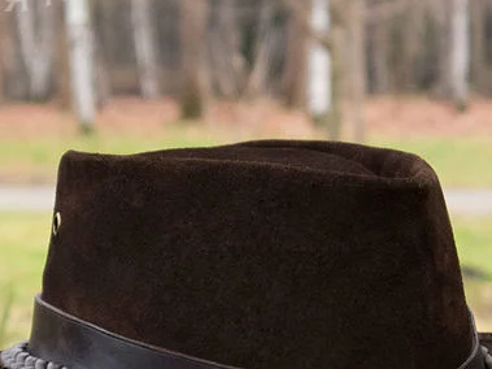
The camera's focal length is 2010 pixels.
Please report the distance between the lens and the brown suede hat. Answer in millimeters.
865

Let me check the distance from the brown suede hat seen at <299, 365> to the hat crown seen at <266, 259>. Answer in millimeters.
48

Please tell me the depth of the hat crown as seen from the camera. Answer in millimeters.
861

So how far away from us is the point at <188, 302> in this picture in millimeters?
866

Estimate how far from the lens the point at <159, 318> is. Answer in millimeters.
868

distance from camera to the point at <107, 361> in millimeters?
867

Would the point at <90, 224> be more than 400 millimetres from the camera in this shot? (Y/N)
Y

